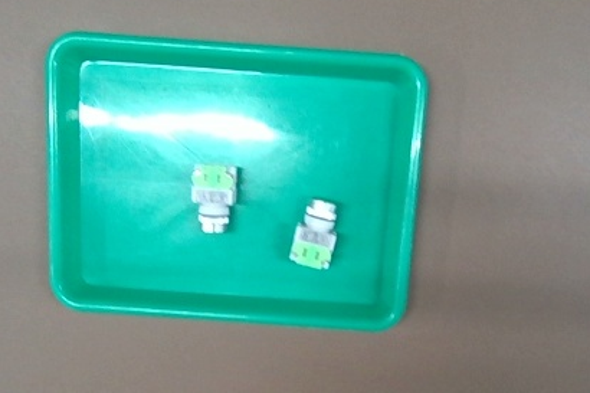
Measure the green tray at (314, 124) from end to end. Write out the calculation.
True size ≈ 33.5 cm
Edge pixels: (49, 169), (416, 194)
Size in the image = sqrt((416 - 49)^2 + (194 - 169)^2) = 368 px
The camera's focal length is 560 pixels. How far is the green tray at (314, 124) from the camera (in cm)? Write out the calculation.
Depth = focal length * true size / size in the image = 560 * 33.5 / 368 = 51.0 cm
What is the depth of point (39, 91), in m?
0.511
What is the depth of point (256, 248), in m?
0.542
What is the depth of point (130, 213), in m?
0.534
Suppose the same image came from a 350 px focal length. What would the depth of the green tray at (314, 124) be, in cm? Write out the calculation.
Depth = focal length * true size / size in the image = 350 * 33.5 / 368 = 31.9 cm
